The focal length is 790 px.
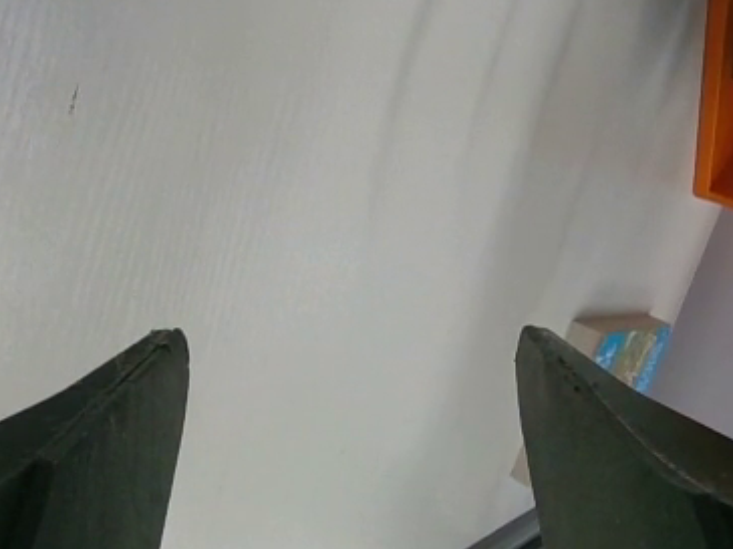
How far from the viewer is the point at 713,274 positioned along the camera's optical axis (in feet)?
2.757

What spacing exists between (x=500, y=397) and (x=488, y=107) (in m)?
0.223

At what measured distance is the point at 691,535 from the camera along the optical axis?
0.073 meters

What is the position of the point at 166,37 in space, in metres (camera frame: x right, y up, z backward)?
(-0.056, 0.067, -0.217)

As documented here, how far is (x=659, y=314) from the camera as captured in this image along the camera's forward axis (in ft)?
2.526

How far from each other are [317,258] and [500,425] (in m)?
0.278

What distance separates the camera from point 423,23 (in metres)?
0.305

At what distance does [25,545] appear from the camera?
0.256ft

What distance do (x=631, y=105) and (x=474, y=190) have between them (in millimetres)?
180

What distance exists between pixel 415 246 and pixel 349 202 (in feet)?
0.205

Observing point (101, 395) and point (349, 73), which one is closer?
point (101, 395)

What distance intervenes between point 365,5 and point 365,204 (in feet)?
0.267

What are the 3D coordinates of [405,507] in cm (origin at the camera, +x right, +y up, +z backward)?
(2.3, -13.8, -47.2)

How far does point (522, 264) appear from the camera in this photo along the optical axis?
469mm

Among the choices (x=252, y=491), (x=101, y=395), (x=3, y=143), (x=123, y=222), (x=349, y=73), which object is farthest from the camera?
(x=252, y=491)

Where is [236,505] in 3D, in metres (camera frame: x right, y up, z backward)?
(-0.055, -0.098, -0.335)

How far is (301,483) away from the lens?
1.209ft

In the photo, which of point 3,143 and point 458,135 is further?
point 458,135

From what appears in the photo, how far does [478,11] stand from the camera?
1.085 feet

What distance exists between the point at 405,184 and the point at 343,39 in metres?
0.082

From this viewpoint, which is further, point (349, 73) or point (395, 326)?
point (395, 326)

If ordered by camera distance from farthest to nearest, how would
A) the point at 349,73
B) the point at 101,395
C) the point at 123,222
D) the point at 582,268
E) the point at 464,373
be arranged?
1. the point at 582,268
2. the point at 464,373
3. the point at 349,73
4. the point at 123,222
5. the point at 101,395

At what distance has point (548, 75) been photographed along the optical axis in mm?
402
